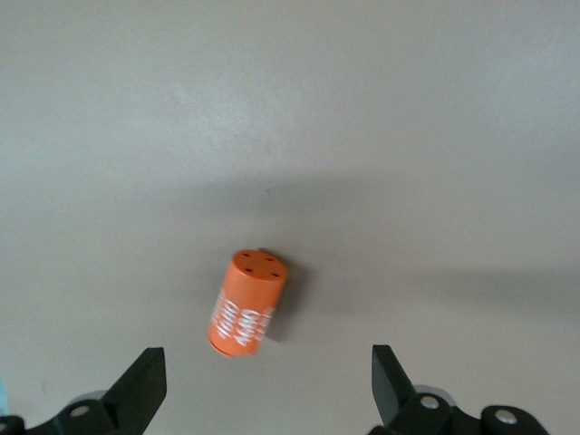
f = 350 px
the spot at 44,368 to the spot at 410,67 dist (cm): 53.8
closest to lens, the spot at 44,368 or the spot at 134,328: spot at 134,328
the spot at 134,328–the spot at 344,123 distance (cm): 30.5
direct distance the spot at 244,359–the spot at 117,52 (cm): 29.9
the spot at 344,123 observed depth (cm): 25.1
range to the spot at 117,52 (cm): 30.0
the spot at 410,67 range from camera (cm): 22.8
